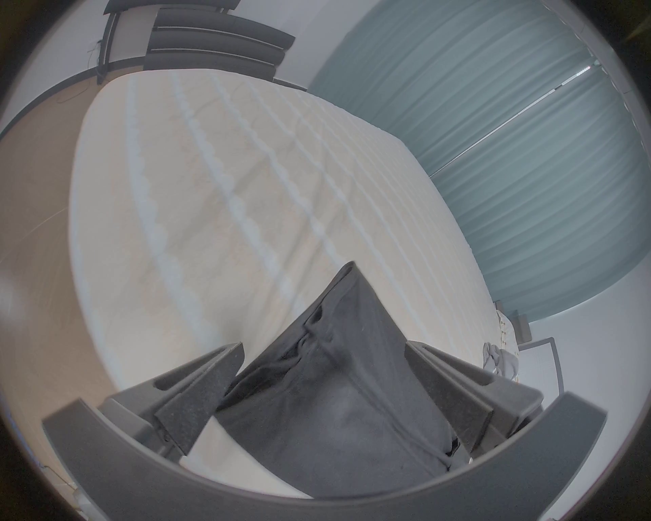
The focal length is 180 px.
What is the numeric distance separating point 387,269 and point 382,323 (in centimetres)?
9.2

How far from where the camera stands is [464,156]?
99.6 centimetres

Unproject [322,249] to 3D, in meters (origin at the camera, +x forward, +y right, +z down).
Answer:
(0.196, -0.003, -0.013)

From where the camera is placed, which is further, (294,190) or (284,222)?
(294,190)

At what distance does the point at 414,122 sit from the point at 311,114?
4.415ft

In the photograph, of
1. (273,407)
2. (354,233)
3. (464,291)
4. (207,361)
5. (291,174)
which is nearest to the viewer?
(207,361)

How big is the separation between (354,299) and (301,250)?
0.076 m

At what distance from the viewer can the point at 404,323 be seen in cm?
23.4

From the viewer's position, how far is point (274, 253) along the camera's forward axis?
15.7 cm

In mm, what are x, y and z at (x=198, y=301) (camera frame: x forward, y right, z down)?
(106, -89, 29)

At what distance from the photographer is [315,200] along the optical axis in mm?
218

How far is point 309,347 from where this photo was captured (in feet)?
0.452

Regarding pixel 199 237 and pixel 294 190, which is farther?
pixel 294 190

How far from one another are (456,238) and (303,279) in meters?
0.879

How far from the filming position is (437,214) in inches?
25.70

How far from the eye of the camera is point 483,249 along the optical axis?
116.7 cm

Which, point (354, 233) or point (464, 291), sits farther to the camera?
point (464, 291)

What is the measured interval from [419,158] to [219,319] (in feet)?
5.478

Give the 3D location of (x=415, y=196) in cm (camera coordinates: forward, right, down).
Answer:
(53.3, 30.7, -21.6)

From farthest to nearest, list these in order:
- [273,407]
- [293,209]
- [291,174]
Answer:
[291,174] > [293,209] > [273,407]

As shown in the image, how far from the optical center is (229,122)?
7.19 inches

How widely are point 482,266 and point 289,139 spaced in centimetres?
175.3

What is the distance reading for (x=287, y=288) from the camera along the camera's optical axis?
153 mm
